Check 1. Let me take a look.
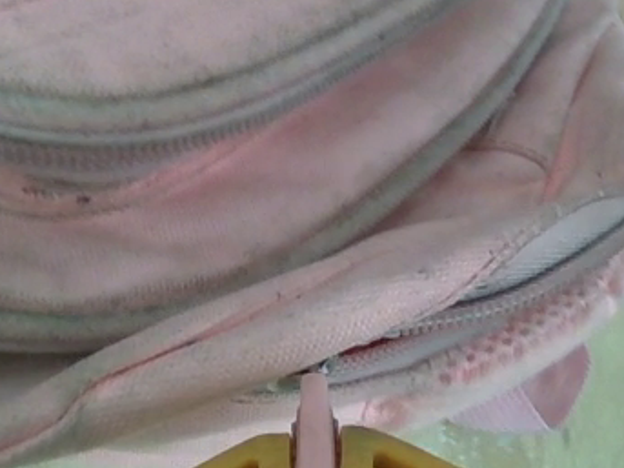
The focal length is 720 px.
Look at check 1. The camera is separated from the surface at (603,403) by 271 millimetres.
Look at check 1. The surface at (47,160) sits 129 millimetres from the camera.
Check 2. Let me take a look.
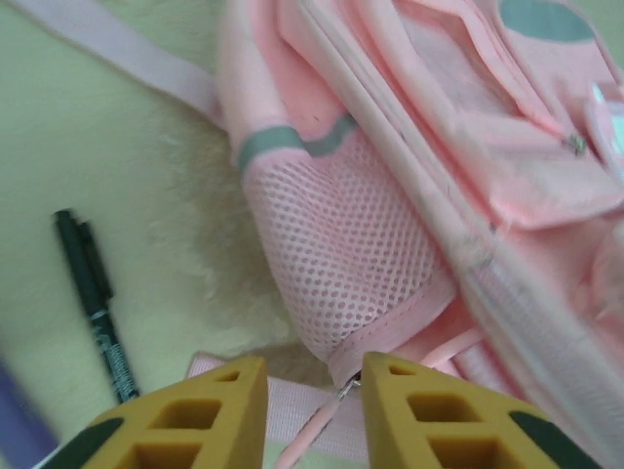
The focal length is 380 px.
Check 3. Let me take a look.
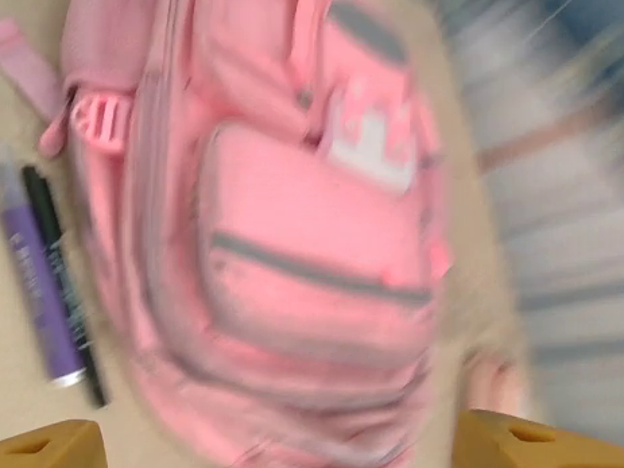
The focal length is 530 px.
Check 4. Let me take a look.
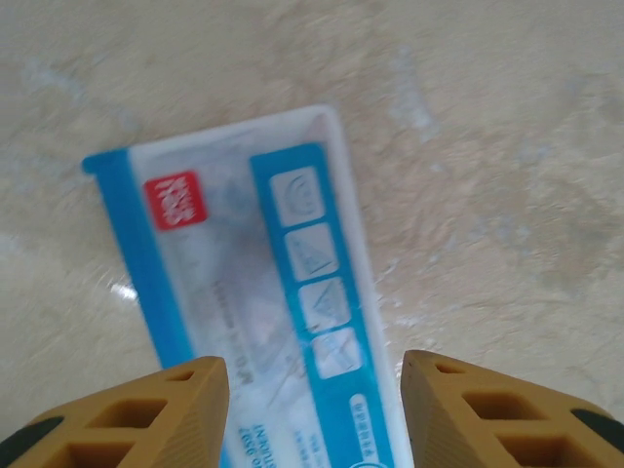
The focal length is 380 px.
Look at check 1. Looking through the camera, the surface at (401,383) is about 136 millimetres away.
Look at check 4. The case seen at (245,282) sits 140 millimetres from the camera.
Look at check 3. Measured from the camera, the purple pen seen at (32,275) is 268 millimetres away.
